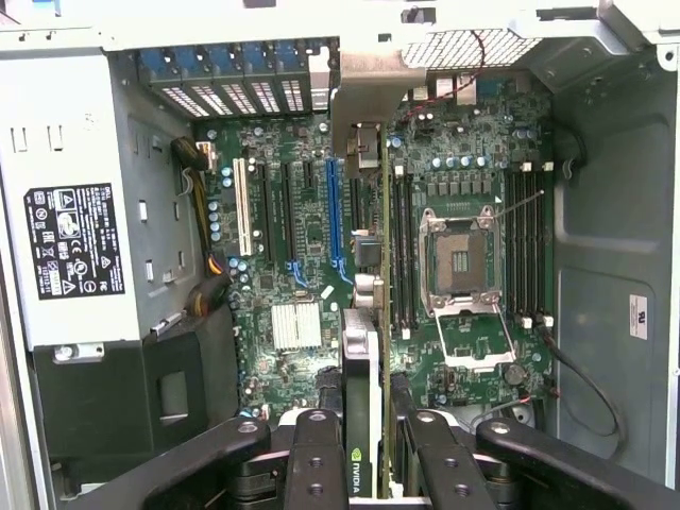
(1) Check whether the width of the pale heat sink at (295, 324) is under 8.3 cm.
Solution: Yes.
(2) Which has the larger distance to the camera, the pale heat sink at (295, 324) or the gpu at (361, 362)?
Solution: The pale heat sink.
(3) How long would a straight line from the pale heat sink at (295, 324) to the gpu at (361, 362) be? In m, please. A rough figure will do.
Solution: Approx. 0.27 m.
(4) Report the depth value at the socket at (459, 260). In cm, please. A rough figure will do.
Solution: Approx. 39 cm.
